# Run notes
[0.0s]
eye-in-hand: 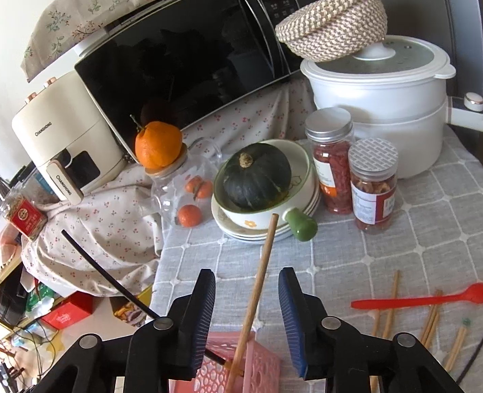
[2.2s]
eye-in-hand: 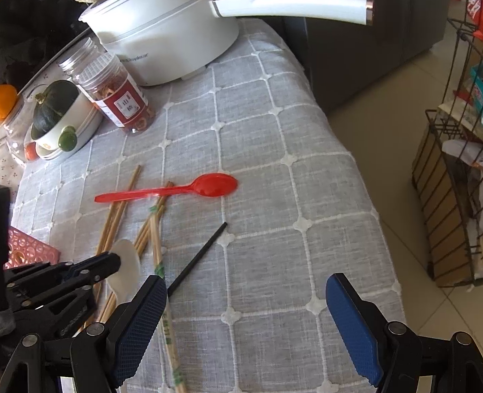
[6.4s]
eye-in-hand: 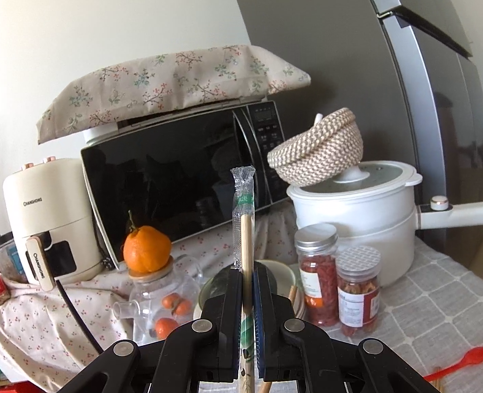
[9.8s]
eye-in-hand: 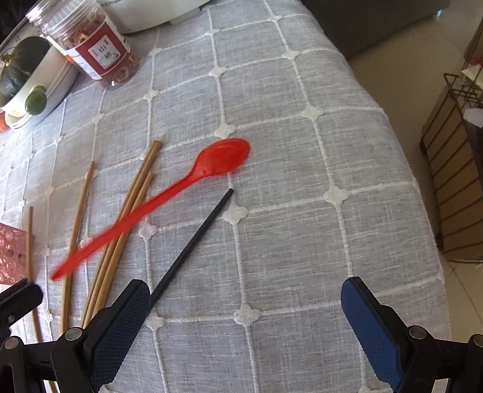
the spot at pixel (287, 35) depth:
21.7 centimetres.
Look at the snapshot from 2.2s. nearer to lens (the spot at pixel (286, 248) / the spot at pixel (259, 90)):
The spot at pixel (286, 248).
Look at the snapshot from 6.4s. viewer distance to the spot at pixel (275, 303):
9.2 centimetres.
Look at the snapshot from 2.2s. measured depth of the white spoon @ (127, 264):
22.0 centimetres.
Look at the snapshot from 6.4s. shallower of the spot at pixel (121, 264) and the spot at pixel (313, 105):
The spot at pixel (121, 264).
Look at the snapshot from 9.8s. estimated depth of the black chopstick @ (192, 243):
17.3 centimetres.
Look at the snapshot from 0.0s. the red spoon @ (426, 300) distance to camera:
20.8 centimetres.
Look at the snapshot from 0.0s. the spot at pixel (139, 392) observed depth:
4.4 centimetres.
